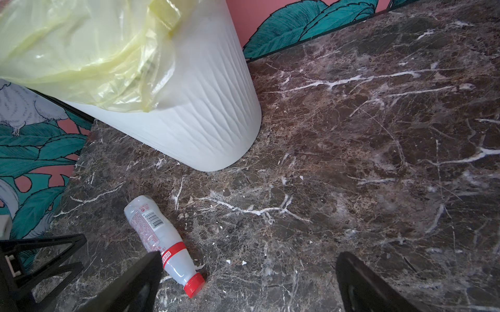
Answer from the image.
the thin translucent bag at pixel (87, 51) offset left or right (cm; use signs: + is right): -12.7
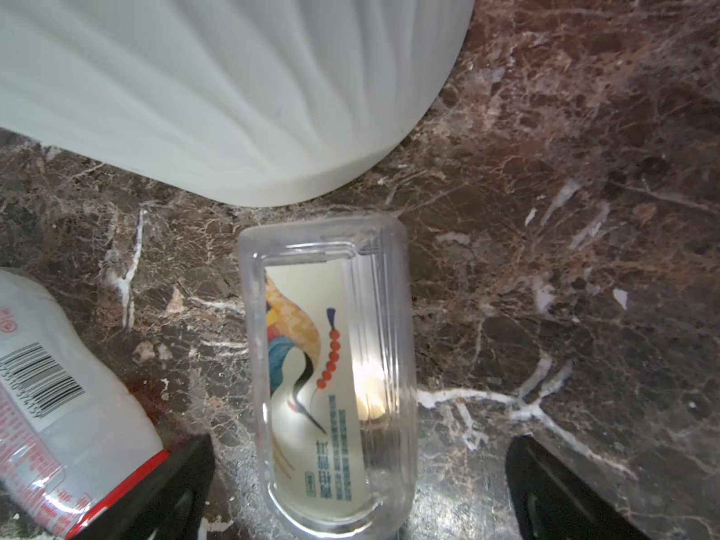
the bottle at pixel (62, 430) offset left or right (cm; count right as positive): -13.5
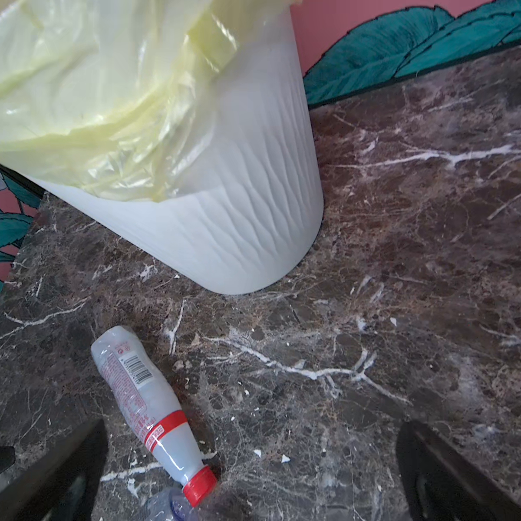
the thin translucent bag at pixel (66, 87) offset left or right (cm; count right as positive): -8.4
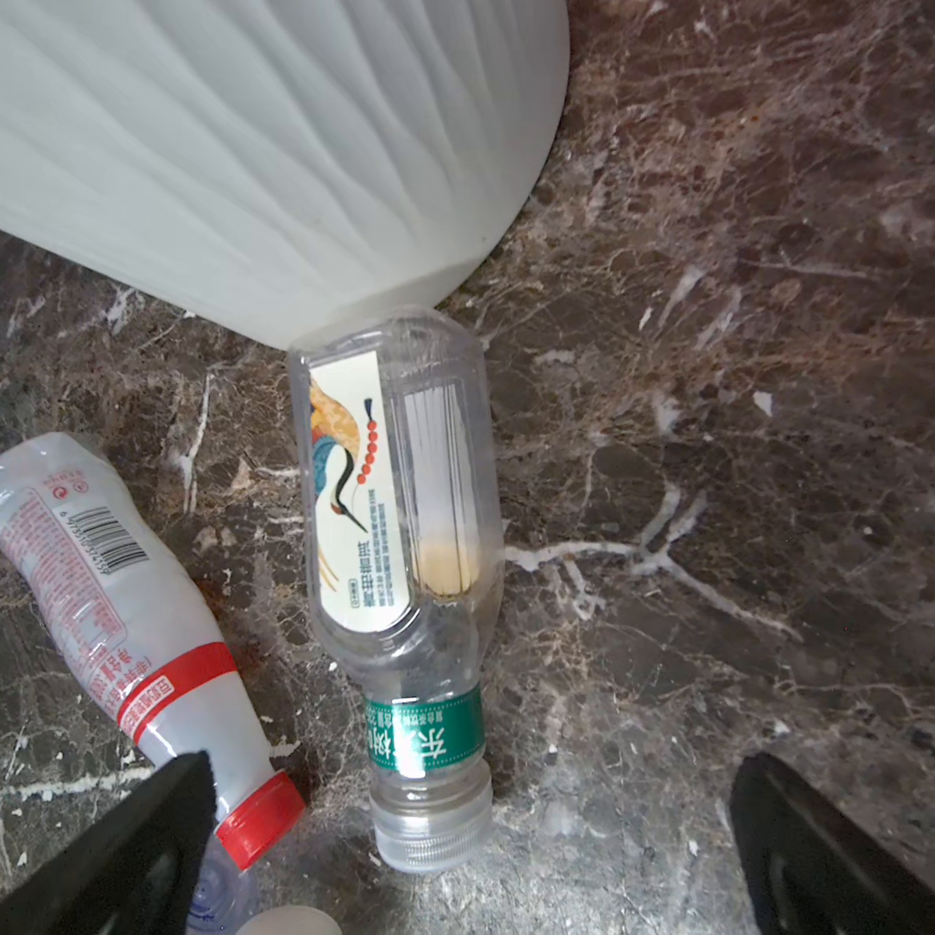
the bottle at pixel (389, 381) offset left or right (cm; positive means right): -2.5
